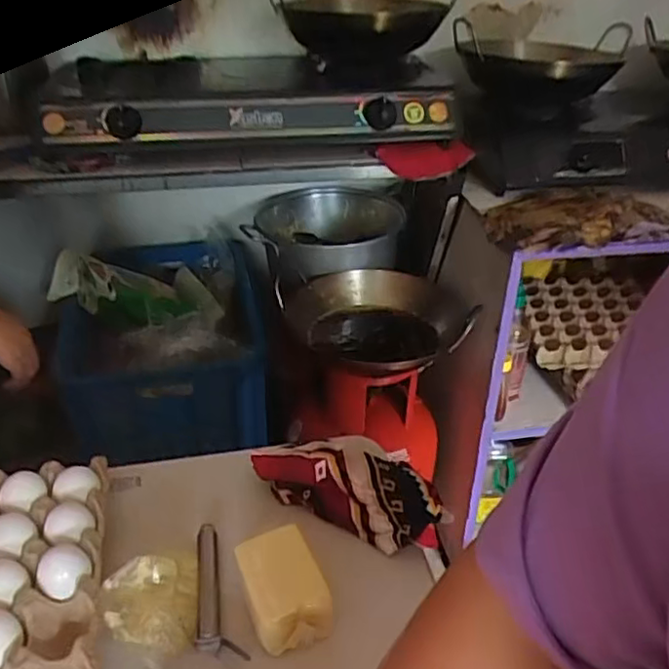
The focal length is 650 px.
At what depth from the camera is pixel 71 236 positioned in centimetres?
153.2

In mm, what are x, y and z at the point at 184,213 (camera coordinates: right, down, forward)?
(-326, -265, 1414)

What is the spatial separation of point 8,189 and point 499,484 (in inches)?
42.36

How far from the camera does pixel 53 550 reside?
0.527 metres

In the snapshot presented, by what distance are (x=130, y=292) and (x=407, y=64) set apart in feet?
2.291

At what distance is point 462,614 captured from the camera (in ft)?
1.000

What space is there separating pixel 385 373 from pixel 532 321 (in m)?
0.378

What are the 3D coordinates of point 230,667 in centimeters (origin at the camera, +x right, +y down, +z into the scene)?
(-7.9, 25.3, 49.3)

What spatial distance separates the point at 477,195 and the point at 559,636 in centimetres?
97.7

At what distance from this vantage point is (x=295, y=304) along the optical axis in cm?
118.4

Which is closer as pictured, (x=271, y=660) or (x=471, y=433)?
(x=271, y=660)

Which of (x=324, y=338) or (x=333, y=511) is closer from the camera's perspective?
(x=333, y=511)

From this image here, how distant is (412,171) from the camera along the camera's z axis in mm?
1100

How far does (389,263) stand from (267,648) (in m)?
0.900

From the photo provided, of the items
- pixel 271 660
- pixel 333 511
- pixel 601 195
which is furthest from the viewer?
pixel 601 195

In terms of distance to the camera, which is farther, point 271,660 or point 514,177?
point 514,177

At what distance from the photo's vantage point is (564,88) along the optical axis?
1.189 metres

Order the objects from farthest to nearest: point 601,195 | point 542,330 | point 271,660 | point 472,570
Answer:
point 542,330 > point 601,195 > point 271,660 > point 472,570

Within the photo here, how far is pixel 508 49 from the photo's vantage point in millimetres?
1379

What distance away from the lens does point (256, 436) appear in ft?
4.080

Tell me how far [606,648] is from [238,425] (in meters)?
0.995

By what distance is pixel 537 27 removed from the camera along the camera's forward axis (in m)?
1.427

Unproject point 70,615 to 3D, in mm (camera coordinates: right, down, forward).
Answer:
(-209, 222, 513)
